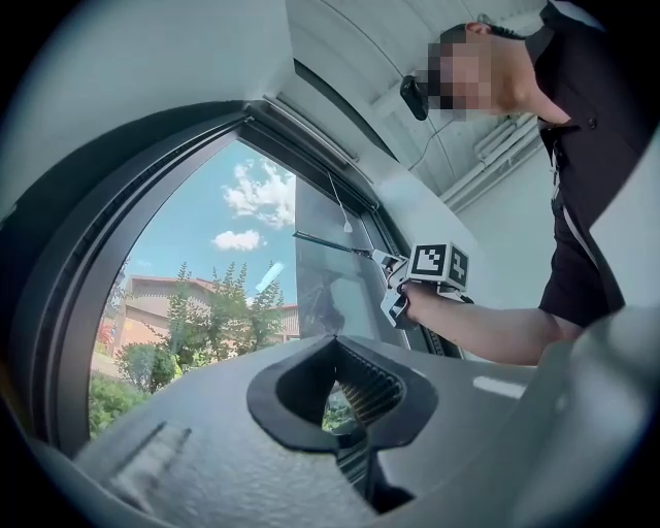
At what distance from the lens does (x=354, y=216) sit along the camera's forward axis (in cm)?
78.1

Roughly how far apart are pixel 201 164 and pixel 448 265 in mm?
490

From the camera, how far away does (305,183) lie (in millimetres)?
602

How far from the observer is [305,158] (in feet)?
1.60

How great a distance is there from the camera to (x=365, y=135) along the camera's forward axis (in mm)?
1048

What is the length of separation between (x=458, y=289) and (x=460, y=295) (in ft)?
0.05

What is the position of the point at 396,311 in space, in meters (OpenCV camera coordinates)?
(0.115, 0.095, 0.264)

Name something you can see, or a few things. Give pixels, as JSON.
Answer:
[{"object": "blade", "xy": [328, 244]}]

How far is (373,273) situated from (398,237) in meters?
0.19

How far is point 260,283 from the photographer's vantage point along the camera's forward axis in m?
0.34

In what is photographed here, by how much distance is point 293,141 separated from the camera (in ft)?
1.47

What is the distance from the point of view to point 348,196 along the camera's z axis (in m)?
0.66

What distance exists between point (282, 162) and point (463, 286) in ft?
2.11

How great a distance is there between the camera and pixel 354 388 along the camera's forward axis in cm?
8.0

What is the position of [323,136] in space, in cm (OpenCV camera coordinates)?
(-4.8, -59.6, 63.7)

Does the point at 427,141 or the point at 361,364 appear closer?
the point at 361,364

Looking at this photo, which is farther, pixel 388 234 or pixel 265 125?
pixel 388 234

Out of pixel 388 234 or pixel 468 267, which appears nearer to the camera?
pixel 468 267
